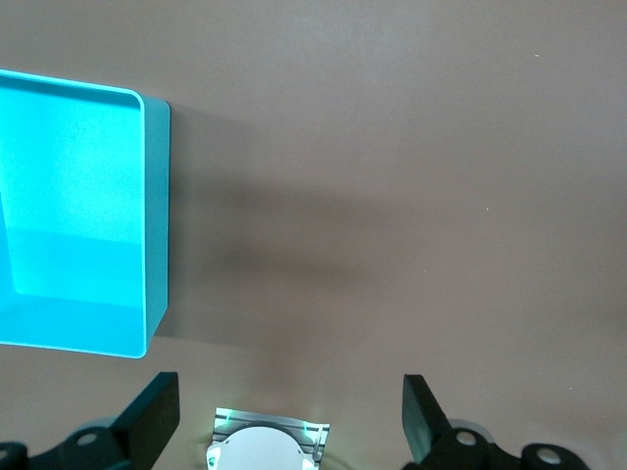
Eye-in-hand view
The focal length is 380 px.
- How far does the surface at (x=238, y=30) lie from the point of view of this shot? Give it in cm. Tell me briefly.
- About 44 centimetres from the camera.
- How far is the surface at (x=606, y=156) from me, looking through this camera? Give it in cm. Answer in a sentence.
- The depth is 50 centimetres.
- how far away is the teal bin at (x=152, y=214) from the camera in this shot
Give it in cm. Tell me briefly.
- About 44 centimetres.
